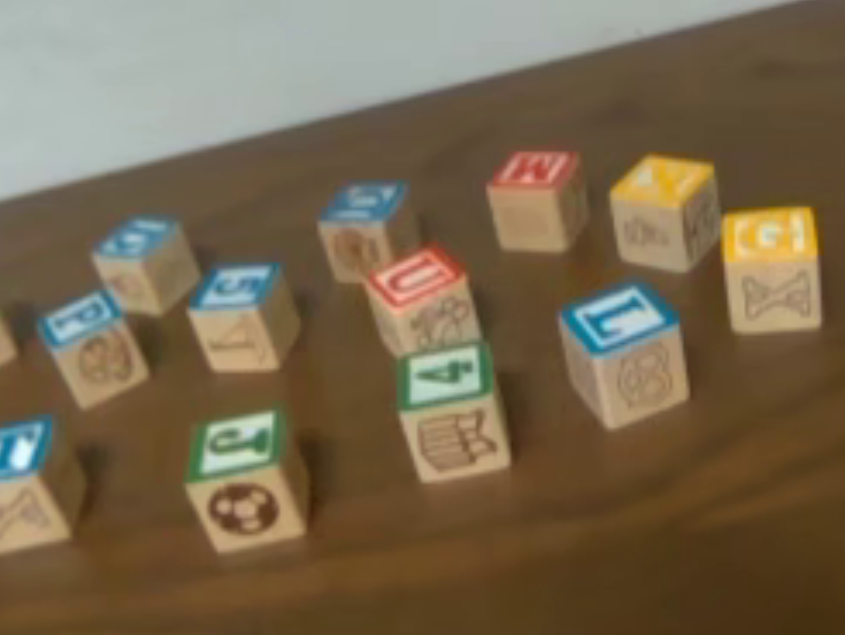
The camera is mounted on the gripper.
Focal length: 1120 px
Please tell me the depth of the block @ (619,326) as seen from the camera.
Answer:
I'd estimate 13.8 inches.
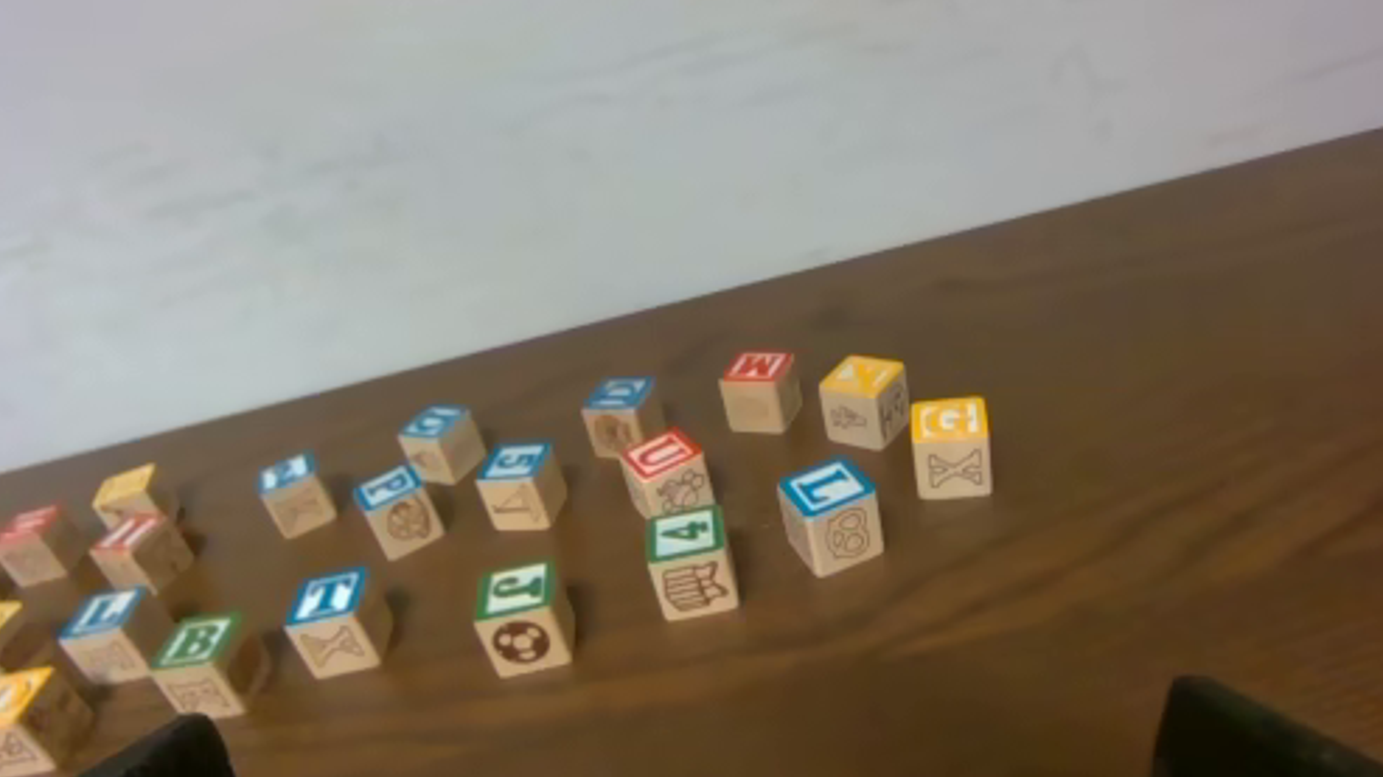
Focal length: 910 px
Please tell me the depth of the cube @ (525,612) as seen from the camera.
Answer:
I'd estimate 13.3 inches.
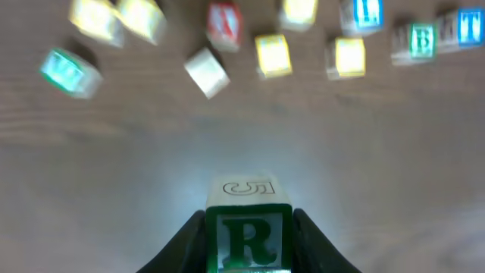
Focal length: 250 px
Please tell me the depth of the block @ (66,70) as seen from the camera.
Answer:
I'd estimate 9.0 inches.
